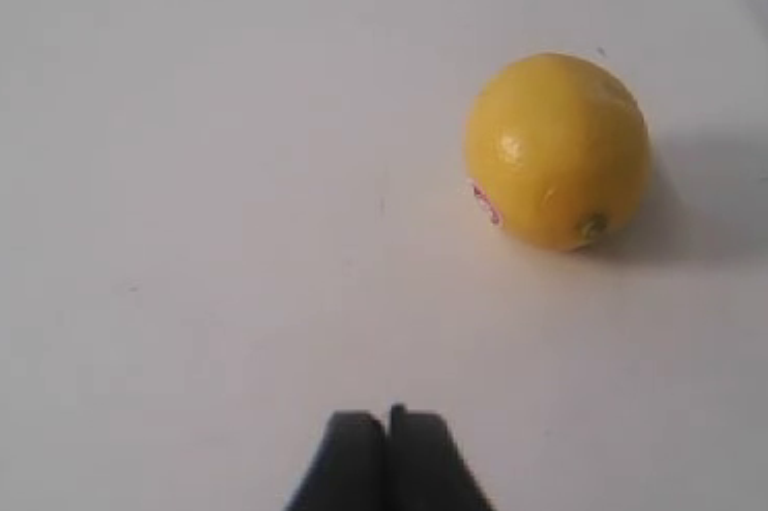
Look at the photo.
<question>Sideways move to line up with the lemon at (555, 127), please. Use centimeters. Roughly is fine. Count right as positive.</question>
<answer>+5</answer>
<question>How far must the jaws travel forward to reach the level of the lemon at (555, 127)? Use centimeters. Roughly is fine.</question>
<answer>18</answer>
